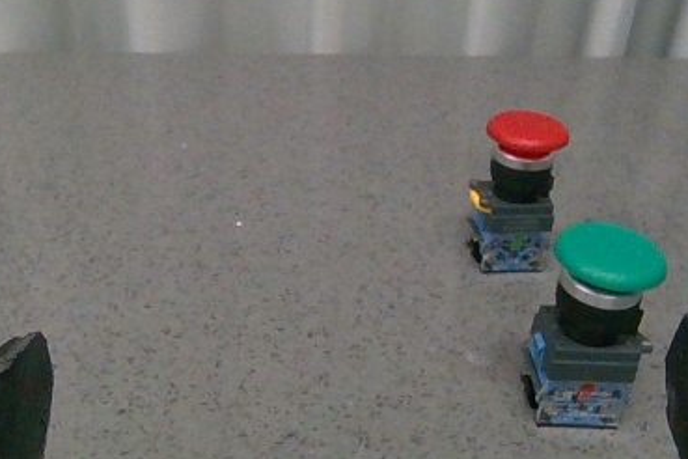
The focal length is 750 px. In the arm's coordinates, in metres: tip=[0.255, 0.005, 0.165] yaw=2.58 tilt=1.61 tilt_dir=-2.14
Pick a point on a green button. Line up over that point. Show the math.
Green button: at (603, 256)
Going straight down, the gripper lands: below the image
Error right in the image: about 0.103 m
Error up in the image: about 0.132 m
Image right, in the arm's axes = (cos(yaw), sin(yaw)) = (cos(2.58), sin(2.58)) = (-0.846, 0.533)
Image up, in the arm's axes = (-sin(yaw), cos(yaw)) = (-0.533, -0.846)
Move = error right * image right + error up * image up = 0.103 * (-0.846, 0.533) + 0.132 * (-0.533, -0.846) = (-0.157, -0.057) m
New position = tip + move = (0.255, 0.005) + (-0.157, -0.057) = (0.098, -0.052) m
Length of the move = sqrt((-0.157)^2 + (-0.057)^2) = 0.167 m
Lined up before moving (within 0.02 m)? 0.167 >= 0.02, so no
